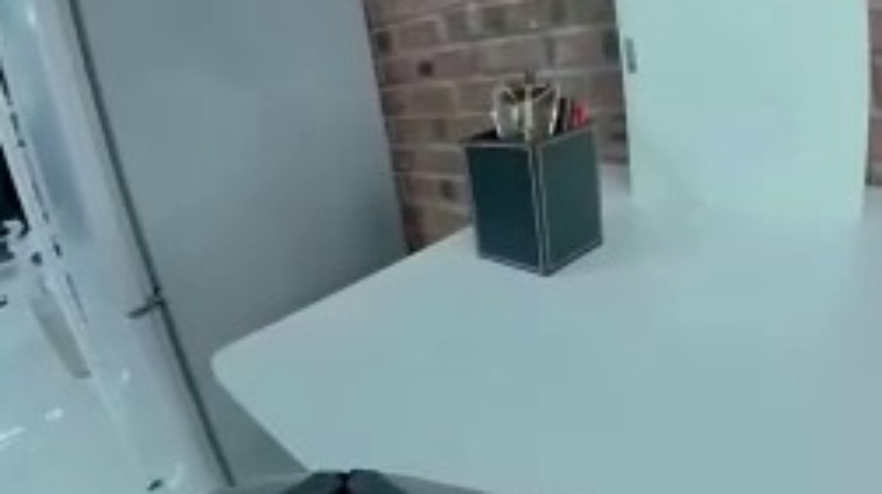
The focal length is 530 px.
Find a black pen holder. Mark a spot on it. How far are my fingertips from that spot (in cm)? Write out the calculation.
Where the fingertips would meet: pixel (336, 467), depth ≈ 10.7 cm
Black pen holder: pixel (537, 208), depth ≈ 42.9 cm
Forward = object depth − fingertip depth = 42.9 − 10.7 = 32.2 cm
Right of the fingertips ≈ 14.7 cm
Down from the fingertips ≈ -6.1 cm
Distance = √(forward² + right² + down²) = √(32.2² + 14.7² + (-6.1)²) = 35.9 cm
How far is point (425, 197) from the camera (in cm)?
106.7
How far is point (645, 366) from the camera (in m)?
0.324
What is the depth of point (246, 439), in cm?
85.8
